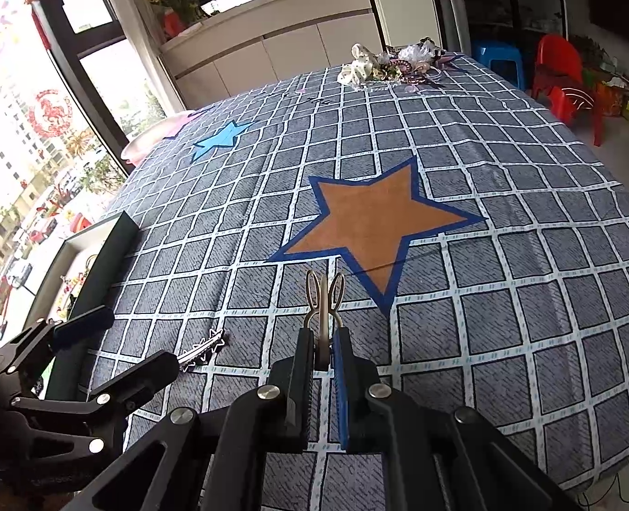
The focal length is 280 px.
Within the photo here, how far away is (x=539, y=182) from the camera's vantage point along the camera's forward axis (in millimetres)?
185

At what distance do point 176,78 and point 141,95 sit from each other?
23.3 cm

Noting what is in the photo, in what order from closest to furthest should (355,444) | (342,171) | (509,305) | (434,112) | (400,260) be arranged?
(355,444) → (509,305) → (400,260) → (342,171) → (434,112)

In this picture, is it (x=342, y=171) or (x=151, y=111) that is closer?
(x=342, y=171)

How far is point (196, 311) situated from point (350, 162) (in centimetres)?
19.8

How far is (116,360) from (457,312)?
27.8 cm

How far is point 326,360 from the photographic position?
12.1 centimetres

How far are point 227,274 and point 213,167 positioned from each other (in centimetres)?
20.7

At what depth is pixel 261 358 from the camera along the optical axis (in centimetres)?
16.6

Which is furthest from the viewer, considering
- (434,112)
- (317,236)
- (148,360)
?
(434,112)

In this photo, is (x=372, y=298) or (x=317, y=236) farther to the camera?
(x=317, y=236)

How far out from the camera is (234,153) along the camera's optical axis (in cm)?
36.9

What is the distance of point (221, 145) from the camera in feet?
1.317

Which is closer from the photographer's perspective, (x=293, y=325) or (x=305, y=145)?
(x=293, y=325)

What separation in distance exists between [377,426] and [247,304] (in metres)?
0.145

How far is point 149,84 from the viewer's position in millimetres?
1177

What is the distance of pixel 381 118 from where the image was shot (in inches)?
12.36

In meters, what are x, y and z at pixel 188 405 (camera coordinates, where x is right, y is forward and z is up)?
(-0.086, 0.157, -0.100)

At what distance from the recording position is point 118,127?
1.038 metres

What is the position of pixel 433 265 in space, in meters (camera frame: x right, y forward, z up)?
(0.077, 0.172, -0.006)

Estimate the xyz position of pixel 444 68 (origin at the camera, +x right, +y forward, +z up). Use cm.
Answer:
(24.6, 41.3, 36.2)

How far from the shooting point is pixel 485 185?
0.654 feet

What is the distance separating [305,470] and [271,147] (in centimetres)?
34.1
